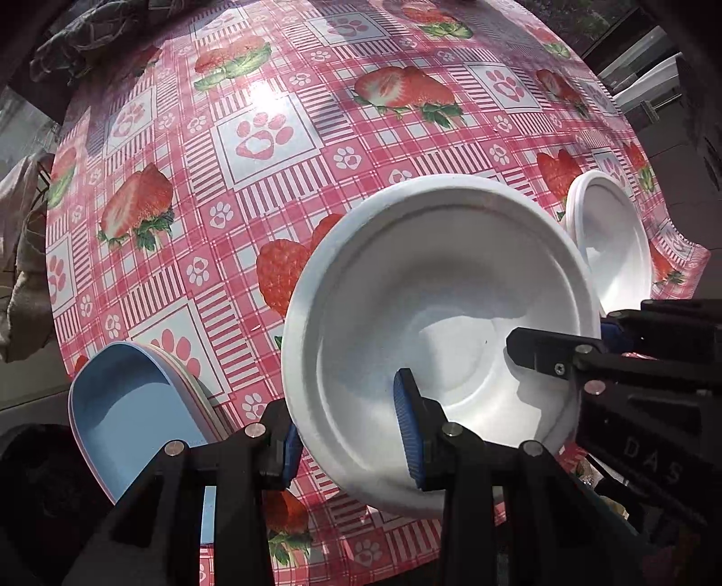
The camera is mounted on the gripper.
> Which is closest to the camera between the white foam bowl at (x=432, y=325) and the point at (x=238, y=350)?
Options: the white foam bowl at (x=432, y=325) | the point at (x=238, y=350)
the white foam bowl at (x=432, y=325)
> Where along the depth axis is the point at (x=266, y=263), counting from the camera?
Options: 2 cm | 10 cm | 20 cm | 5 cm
20 cm
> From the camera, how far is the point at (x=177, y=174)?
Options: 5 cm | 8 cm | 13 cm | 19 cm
19 cm
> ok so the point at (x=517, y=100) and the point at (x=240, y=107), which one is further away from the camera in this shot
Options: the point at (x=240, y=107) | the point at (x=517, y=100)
the point at (x=517, y=100)
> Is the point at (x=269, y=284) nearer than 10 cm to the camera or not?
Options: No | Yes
No
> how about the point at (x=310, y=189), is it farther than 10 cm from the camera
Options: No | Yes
Yes
